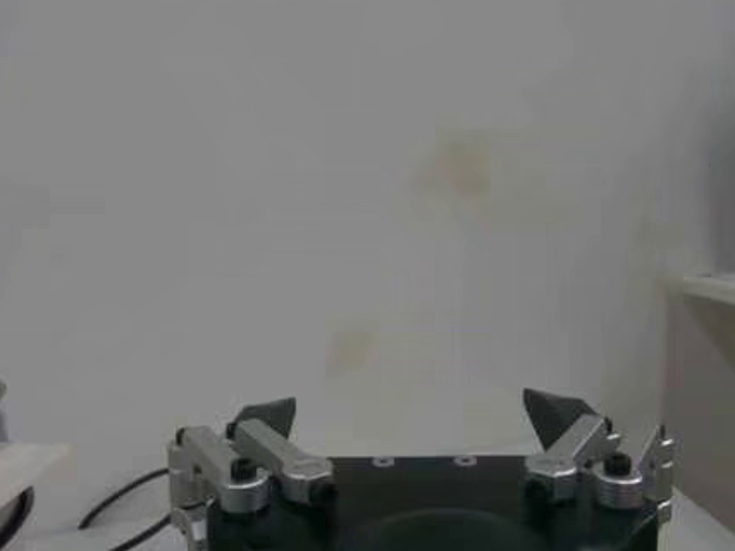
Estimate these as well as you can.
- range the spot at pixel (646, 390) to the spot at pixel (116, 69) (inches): 27.4
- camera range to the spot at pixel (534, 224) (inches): 25.3
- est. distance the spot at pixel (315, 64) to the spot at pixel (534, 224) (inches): 11.8
